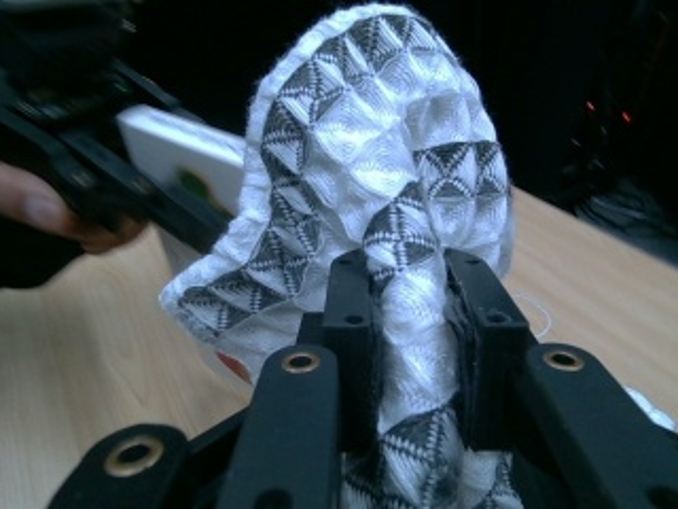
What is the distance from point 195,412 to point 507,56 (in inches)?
58.62

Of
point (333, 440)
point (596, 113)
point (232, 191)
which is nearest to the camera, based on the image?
point (333, 440)

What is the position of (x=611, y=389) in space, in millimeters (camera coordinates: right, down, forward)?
(37, 18, 60)

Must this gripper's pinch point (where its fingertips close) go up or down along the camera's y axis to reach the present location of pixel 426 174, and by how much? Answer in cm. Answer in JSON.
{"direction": "up", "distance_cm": 2.7}

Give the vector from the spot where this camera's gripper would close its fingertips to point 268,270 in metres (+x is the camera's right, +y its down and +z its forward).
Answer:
(-0.034, -0.002, 0.008)

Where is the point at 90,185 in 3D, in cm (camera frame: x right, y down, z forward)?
(-10.6, -2.9, 20.3)

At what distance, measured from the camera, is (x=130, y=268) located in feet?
1.418

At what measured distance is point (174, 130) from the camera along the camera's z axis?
0.200m

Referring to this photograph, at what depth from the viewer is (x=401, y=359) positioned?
8.1 centimetres

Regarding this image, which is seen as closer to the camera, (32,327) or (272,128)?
(272,128)

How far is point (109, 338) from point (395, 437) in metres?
0.341

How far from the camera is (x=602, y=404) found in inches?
2.24

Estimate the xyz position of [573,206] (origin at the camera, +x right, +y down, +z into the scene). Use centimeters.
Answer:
(88.9, -18.1, 169.2)

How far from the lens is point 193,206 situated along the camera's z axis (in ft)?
0.660

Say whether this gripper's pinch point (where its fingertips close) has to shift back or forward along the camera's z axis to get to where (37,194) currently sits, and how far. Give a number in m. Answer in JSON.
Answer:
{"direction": "forward", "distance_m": 0.099}

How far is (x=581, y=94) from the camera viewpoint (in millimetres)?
1427

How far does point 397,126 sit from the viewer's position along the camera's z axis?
102 millimetres

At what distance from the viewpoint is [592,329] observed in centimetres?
37.0

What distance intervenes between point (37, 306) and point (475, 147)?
1.292 feet

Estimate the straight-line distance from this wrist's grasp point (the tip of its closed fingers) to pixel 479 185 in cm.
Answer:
3.6

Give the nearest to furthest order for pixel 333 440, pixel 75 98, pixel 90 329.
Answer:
1. pixel 333 440
2. pixel 75 98
3. pixel 90 329

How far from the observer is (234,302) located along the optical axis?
12.9cm

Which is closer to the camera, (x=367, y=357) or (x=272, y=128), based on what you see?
(x=367, y=357)

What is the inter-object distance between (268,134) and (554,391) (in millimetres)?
79

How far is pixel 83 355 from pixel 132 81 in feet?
0.690

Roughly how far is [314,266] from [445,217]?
0.036 metres
